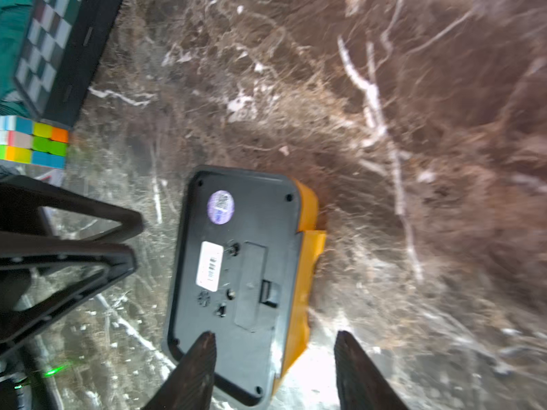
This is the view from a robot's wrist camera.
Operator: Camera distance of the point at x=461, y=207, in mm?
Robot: 138
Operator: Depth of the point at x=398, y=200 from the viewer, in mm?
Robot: 152
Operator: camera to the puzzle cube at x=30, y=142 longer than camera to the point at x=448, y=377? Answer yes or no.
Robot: yes
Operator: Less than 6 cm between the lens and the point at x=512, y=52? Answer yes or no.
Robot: no
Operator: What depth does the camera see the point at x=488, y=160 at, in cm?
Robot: 13.4
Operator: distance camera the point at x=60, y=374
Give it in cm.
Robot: 32.4
